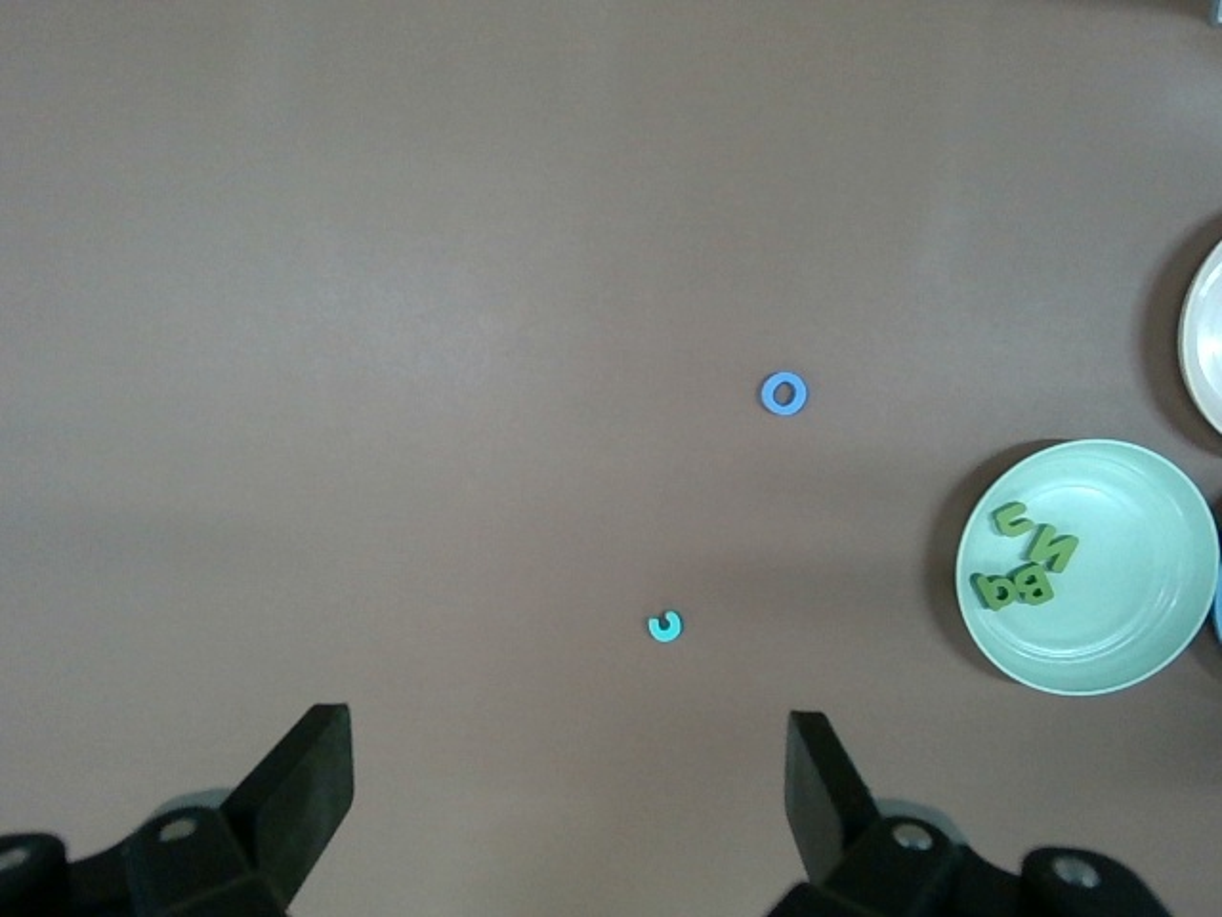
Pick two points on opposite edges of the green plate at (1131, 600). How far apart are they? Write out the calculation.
True span: about 19.2 cm
Opposite edges: (1033, 458), (1143, 678)
Span in the image = sqrt((1143 - 1033)^2 + (678 - 458)^2) = 246 px
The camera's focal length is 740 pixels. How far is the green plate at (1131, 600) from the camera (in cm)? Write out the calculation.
Distance = focal length * true span / span in the image = 740 * 19.2 / 246 = 57.8 cm
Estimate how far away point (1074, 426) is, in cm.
56.9
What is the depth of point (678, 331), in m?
0.565
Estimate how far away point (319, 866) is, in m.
0.612
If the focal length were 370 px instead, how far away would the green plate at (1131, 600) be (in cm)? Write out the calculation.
Distance = focal length * true span / span in the image = 370 * 19.2 / 246 = 28.9 cm
